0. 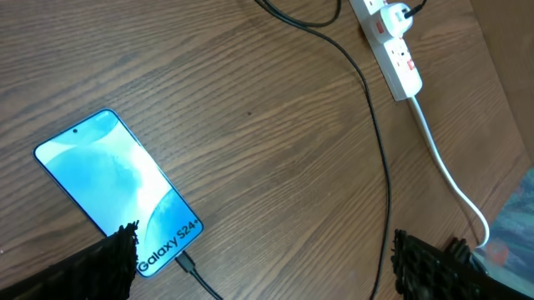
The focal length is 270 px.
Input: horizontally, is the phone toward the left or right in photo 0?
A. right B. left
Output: B
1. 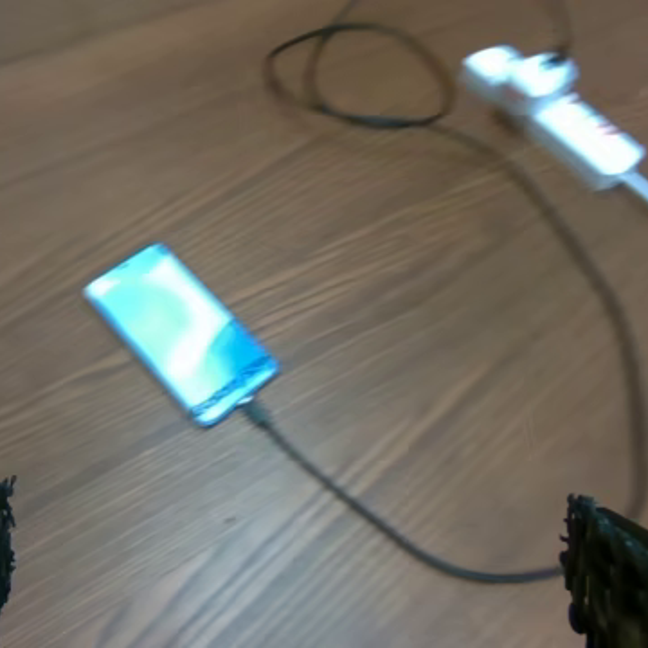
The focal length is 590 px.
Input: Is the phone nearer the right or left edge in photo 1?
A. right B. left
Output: B
